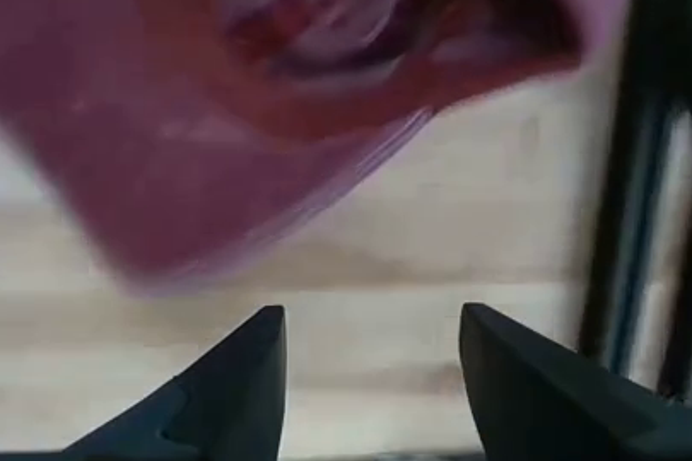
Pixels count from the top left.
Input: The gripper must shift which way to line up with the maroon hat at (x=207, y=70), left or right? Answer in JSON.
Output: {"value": "left"}
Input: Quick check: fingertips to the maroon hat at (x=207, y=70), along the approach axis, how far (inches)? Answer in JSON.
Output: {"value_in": 5.7}
